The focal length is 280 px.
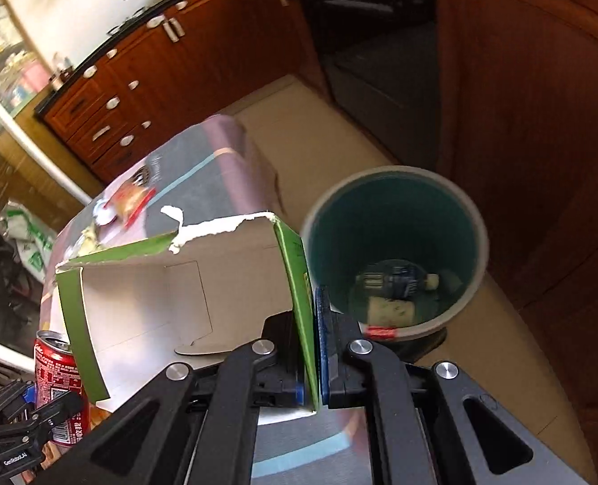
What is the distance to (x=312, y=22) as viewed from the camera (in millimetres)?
656

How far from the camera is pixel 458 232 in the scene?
334 millimetres

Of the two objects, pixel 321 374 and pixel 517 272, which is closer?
pixel 321 374

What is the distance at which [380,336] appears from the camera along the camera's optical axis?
0.864ft

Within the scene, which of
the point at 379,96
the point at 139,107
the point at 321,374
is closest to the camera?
the point at 321,374

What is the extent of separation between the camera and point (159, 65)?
992 millimetres

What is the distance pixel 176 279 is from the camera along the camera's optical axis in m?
0.17

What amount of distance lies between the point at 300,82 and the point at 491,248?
1232 millimetres

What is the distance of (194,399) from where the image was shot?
6.5 centimetres

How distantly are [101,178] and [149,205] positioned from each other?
4.251 ft

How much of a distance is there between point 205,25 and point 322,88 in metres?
0.66

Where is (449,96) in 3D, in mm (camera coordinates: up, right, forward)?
(244, 253, 367)

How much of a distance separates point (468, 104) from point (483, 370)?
1.934ft

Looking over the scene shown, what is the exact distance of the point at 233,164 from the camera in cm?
40.1

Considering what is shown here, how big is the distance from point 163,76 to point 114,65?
27.2cm

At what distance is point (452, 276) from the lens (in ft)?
1.29

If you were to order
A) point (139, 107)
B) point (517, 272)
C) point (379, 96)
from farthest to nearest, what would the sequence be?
point (139, 107), point (379, 96), point (517, 272)

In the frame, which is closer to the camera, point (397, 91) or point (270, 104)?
point (397, 91)

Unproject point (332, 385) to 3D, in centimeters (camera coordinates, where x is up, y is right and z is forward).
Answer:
(-4.0, 0.9, 6.8)

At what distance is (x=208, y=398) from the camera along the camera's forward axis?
0.07m

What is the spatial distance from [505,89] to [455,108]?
0.13 meters

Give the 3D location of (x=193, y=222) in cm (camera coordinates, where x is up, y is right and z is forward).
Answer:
(2.6, -14.5, 35.8)

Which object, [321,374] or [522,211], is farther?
[522,211]
